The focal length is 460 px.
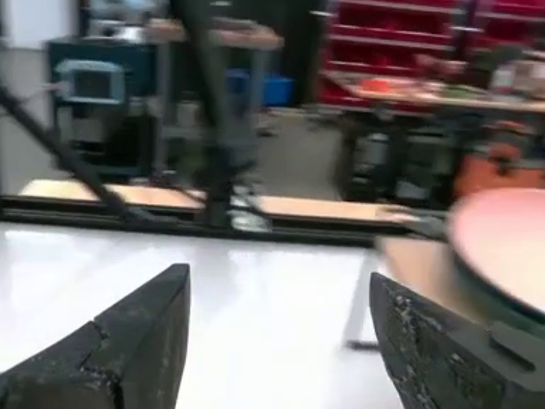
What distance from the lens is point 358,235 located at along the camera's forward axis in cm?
77.6

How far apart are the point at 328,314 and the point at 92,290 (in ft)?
0.992

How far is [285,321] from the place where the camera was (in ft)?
1.871

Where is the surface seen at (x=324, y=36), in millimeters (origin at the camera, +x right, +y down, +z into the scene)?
(443, -1470, 4065)

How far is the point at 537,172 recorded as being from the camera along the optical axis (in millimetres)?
2807

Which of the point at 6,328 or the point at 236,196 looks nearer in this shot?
the point at 6,328

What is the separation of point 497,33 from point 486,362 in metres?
4.691

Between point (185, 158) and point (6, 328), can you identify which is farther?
point (185, 158)

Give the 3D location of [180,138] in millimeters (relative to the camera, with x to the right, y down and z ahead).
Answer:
(-599, -428, 2948)

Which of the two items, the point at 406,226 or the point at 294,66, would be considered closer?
the point at 406,226

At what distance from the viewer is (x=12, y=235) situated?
655mm

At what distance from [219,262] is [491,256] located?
14.95 inches

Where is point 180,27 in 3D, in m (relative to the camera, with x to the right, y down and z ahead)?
(-0.132, -0.253, 0.646)

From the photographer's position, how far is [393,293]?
0.305ft

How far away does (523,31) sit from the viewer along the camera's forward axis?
161.21 inches

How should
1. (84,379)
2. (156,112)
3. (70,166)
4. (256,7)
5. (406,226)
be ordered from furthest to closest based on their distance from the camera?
(256,7)
(156,112)
(406,226)
(70,166)
(84,379)

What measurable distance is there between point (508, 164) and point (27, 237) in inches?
109.15

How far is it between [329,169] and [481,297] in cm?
319.3

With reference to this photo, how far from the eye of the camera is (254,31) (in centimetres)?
267.8

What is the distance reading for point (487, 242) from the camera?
41.0 cm

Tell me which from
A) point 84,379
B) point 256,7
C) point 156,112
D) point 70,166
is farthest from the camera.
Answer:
point 256,7

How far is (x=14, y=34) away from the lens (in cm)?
453.9

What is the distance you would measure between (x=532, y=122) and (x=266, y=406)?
11.608 ft
